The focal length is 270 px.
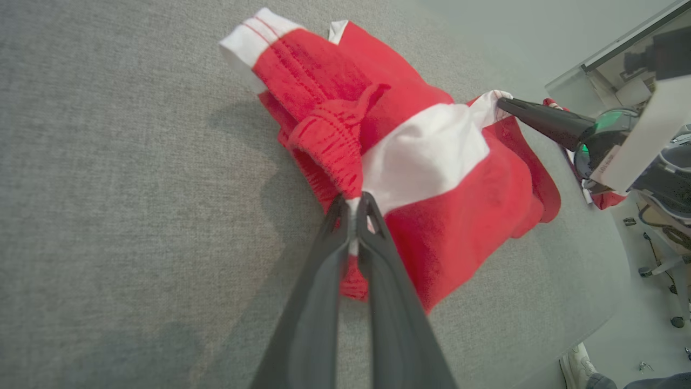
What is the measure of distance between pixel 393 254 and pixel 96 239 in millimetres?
111

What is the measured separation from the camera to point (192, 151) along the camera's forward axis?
12.4 centimetres

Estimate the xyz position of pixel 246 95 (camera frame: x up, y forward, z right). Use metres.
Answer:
(0.051, 0.147, -0.055)

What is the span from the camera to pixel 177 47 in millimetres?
137

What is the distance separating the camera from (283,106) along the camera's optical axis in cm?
11.3

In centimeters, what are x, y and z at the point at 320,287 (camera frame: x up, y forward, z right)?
(-2.5, 6.6, -0.6)

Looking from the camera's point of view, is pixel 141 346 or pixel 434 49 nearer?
pixel 141 346

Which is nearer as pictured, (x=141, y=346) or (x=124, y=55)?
(x=141, y=346)

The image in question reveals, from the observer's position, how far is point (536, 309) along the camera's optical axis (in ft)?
0.76

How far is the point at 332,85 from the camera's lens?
0.12 m

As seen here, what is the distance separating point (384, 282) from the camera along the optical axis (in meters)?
0.07

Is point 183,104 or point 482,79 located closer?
point 183,104

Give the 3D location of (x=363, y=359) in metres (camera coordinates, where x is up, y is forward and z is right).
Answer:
(-0.091, 0.136, 0.010)

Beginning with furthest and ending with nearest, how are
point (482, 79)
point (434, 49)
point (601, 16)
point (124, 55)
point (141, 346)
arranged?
1. point (601, 16)
2. point (482, 79)
3. point (434, 49)
4. point (124, 55)
5. point (141, 346)

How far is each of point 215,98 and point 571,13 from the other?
1.05 meters

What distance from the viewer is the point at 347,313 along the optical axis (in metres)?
0.14

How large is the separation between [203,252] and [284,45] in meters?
0.10

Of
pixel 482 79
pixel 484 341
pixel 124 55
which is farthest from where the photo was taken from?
pixel 482 79

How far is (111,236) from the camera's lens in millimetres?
99

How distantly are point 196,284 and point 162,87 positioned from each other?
0.314 ft

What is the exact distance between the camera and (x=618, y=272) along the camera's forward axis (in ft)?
1.22

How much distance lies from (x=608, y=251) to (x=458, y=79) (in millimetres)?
349

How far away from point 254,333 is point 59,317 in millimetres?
70
